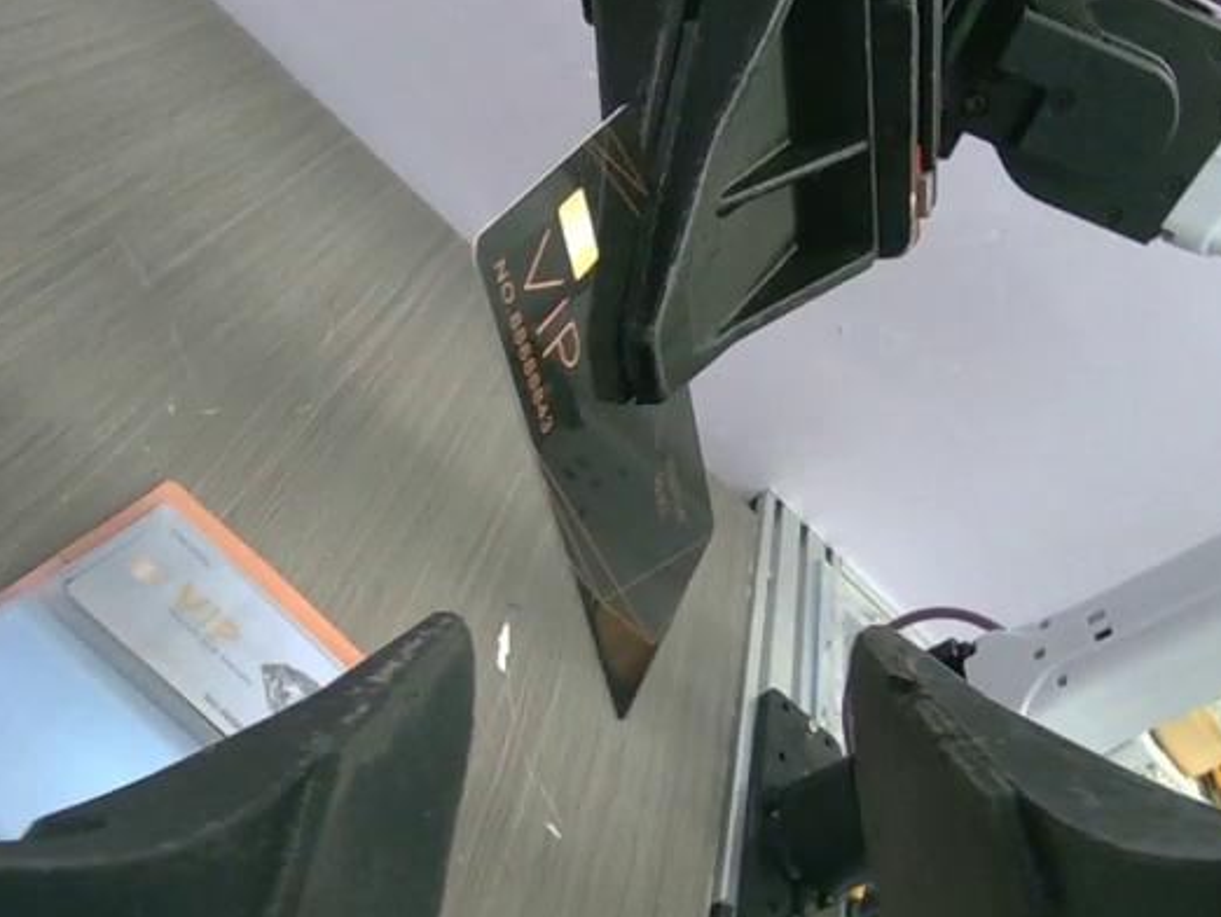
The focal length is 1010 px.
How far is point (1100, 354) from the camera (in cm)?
69.2
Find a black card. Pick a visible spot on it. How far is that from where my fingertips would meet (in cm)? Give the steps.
Where the fingertips would meet: at (656, 638), depth ≈ 14.9 cm
Black card: at (553, 251), depth ≈ 13.7 cm
Ahead = object depth - fingertip depth = 13.7 - 14.9 = -1.2 cm
Right of the fingertips ≈ -1.4 cm
Down from the fingertips ≈ -5.4 cm
Distance = √(ahead² + right² + down²) = √((-1.2)² + (-1.4)² + (-5.4)²) = 5.7 cm
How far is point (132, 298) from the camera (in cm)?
43.1
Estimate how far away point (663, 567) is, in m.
0.18
